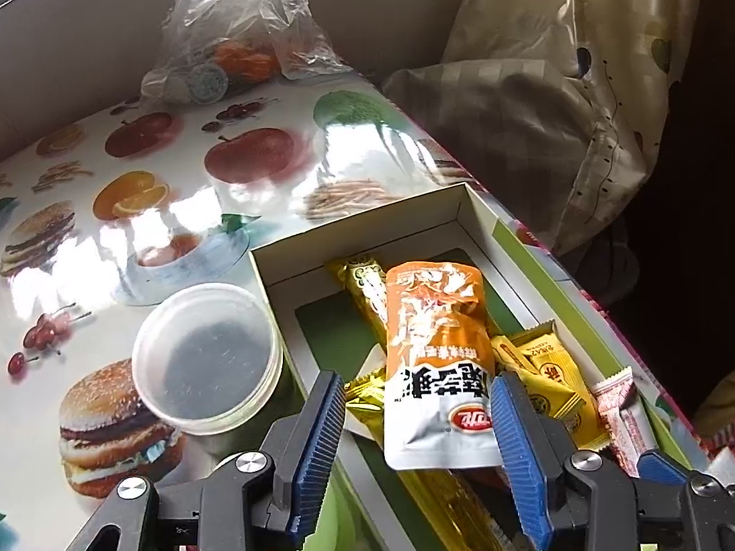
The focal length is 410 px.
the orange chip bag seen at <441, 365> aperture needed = 0.049 meters
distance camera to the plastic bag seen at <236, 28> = 0.333 meters
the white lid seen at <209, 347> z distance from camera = 0.159 meters
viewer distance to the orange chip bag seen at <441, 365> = 0.175 meters
